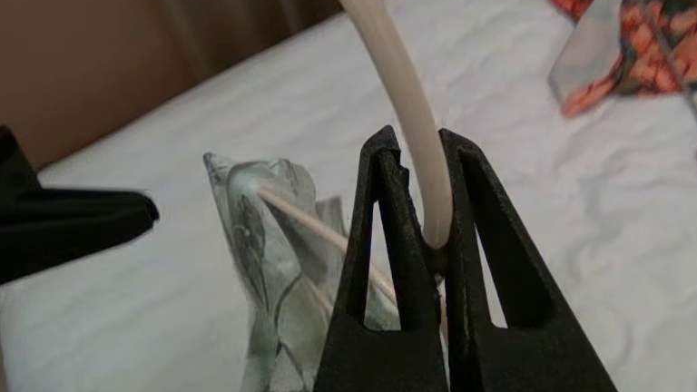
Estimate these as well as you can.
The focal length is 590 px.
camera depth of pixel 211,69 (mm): 1749
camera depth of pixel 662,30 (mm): 798
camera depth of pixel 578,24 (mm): 843
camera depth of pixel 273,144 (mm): 885
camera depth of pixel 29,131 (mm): 1612
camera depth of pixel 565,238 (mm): 682
